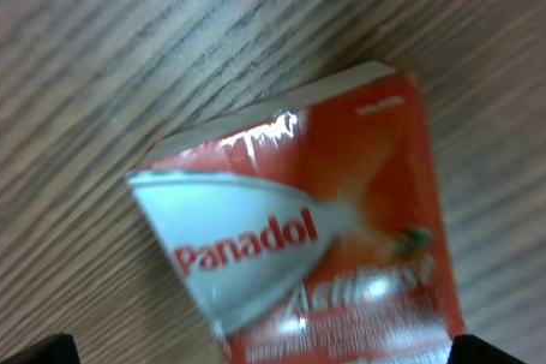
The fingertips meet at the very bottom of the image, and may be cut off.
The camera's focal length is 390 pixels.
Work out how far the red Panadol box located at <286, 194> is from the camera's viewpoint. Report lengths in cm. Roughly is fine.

9

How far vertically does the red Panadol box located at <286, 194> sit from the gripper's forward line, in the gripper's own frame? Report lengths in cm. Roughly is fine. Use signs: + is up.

4

